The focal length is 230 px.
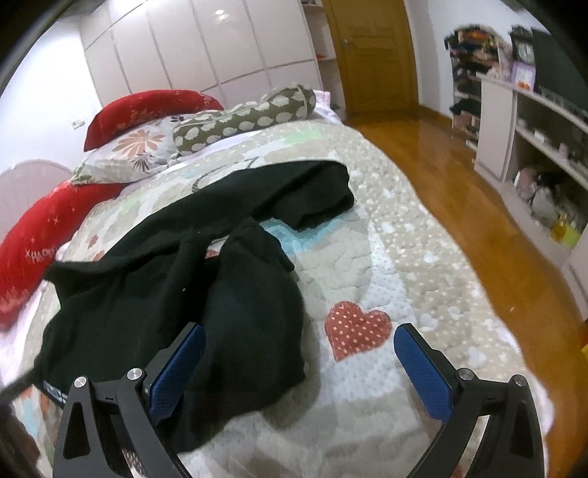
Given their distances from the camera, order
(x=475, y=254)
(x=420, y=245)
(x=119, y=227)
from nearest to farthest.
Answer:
(x=420, y=245) < (x=119, y=227) < (x=475, y=254)

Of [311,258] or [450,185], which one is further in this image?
[450,185]

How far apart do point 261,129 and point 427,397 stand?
24.53 inches

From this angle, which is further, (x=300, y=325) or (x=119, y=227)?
(x=119, y=227)

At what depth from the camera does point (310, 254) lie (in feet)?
0.637

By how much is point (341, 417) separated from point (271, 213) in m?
0.183

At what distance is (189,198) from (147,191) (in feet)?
1.019

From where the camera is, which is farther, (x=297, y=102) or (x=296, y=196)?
(x=297, y=102)

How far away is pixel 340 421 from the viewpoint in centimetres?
10.5

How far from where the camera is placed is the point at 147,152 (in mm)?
540

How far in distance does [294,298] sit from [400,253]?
0.330 feet

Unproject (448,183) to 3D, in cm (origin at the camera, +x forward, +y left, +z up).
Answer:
(111.0, -94.8, 48.2)

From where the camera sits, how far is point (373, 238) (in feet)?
0.622

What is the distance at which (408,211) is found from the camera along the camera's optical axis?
0.216m

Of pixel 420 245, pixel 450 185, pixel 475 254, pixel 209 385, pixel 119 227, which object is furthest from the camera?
pixel 450 185

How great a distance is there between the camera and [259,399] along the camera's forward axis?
112 mm

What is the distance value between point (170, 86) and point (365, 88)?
211.7 centimetres

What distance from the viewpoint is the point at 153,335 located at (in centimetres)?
13.1

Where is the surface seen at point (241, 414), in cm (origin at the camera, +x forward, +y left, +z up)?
(11.6, 3.4, -9.7)

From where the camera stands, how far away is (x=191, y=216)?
23.8 cm

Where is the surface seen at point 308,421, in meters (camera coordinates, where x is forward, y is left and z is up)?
(0.108, -0.008, -0.094)

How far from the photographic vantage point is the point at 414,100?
2.070 metres

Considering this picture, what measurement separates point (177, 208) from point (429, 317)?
0.284m
